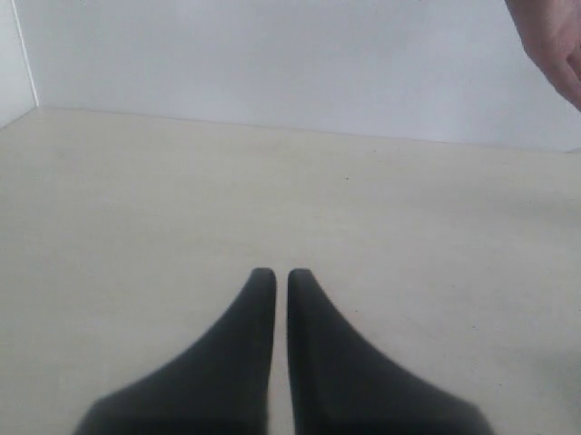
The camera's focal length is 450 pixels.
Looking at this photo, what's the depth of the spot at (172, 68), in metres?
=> about 0.666 m
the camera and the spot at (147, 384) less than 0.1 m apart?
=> yep
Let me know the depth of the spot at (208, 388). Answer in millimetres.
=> about 60 mm
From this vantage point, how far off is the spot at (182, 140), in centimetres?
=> about 65.7 cm
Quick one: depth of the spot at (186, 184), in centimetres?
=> about 54.8 cm
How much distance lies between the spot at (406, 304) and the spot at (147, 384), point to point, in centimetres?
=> about 35.8 cm
